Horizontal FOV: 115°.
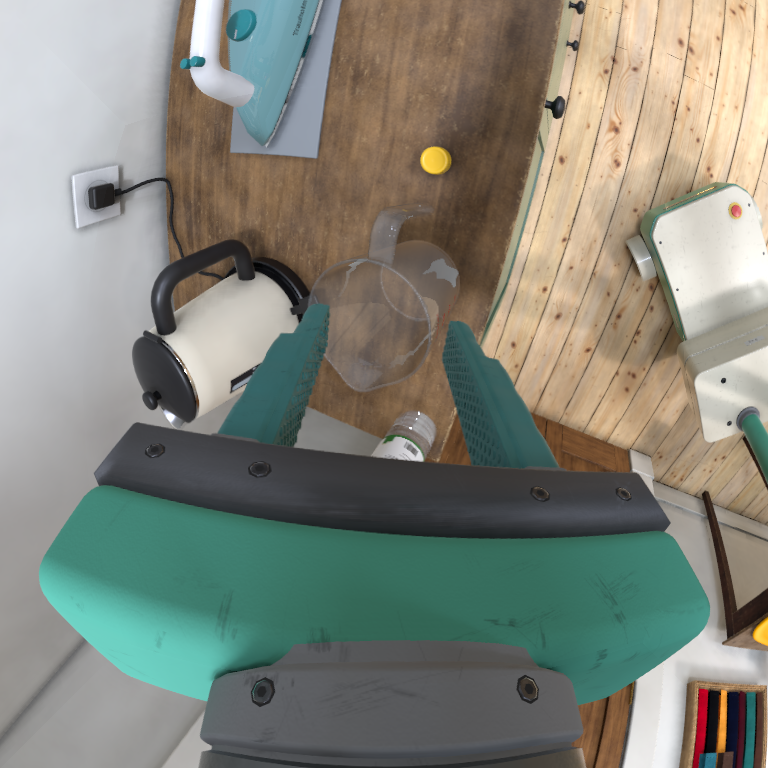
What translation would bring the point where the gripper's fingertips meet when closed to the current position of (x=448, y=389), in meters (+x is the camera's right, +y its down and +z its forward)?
(0.083, 0.035, 0.296)

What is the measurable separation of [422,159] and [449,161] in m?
0.028

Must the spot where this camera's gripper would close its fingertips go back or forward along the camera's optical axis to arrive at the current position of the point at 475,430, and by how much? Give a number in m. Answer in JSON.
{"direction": "back", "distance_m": 0.072}

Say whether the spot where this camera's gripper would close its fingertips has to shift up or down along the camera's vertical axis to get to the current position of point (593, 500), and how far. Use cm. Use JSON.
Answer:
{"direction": "down", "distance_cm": 5.4}

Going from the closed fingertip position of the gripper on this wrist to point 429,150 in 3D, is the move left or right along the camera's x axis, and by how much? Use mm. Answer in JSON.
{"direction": "right", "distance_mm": 45}

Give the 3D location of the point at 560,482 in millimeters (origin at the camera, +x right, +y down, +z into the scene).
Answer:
(40, 22, 79)

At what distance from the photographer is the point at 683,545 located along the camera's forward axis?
3.585 feet

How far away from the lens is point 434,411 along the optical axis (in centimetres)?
53.0

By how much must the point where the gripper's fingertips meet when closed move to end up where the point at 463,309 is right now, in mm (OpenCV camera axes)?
(91, -60, 231)

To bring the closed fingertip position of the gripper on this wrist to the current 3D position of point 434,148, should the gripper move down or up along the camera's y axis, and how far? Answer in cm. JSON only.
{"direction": "up", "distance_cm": 21.6}

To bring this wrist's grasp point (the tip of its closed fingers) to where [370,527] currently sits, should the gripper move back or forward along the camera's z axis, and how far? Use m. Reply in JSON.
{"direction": "back", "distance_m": 0.142}

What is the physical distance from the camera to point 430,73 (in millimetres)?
308

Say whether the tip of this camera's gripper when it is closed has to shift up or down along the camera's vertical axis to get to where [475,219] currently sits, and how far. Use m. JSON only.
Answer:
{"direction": "up", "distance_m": 0.149}

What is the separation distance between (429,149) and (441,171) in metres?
0.027

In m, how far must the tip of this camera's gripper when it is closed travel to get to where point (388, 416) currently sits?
0.371

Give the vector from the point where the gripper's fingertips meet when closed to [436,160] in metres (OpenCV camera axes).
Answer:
(0.053, -0.204, 0.142)

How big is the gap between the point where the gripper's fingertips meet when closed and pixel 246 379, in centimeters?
30.1

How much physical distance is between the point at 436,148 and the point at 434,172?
27 mm

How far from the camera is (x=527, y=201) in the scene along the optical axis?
2.965ft

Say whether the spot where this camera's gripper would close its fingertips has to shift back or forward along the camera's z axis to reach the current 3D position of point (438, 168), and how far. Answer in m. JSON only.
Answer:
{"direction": "forward", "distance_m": 0.146}
